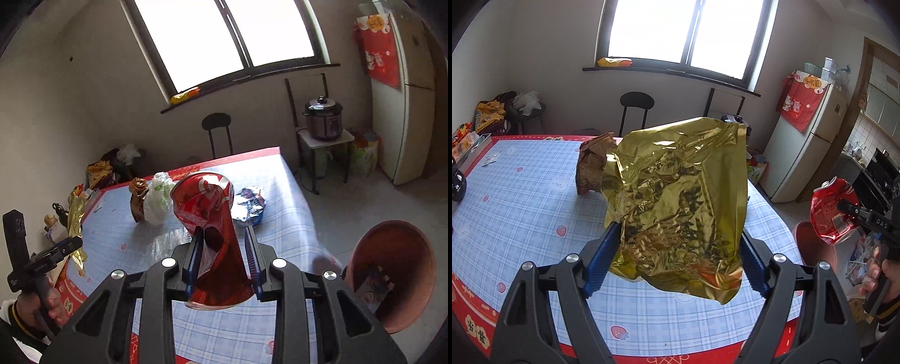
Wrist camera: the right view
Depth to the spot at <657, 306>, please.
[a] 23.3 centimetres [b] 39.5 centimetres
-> a
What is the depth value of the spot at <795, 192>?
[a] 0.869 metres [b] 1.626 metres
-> b
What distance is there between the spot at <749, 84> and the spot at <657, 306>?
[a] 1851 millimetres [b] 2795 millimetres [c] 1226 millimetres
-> a
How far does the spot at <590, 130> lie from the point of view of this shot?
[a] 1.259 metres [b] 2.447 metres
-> a
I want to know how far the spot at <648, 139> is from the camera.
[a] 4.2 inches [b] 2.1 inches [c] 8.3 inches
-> a
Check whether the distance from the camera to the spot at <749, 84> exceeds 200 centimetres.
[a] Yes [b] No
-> b
